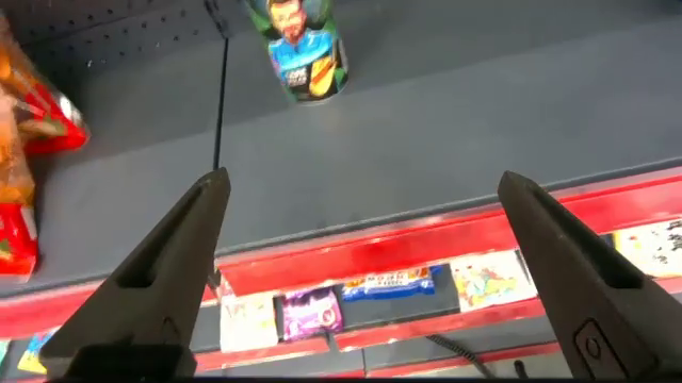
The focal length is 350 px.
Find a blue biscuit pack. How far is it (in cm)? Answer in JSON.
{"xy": [401, 283], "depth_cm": 61.6}
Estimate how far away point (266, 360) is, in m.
0.658
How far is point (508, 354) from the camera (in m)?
0.915
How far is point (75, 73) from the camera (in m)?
0.447
